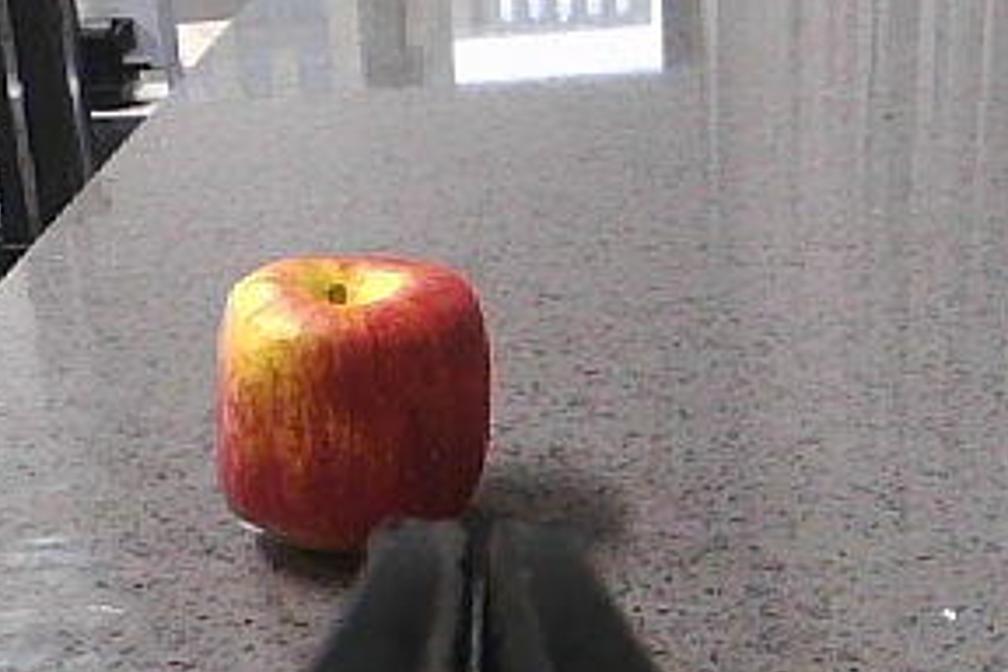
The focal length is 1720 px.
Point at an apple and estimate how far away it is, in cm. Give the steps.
Pixel: (355, 358)
Opposite edges: (353, 257), (353, 551)
Span in the image = 551 - 257 = 294 px
Real span ≈ 7.3 cm
Depth = focal length · real span / span in the image = 1720 · 7.3 / 294 = 42.7 cm
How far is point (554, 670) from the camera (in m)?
0.095
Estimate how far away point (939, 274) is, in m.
0.579
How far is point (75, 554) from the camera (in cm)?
43.0
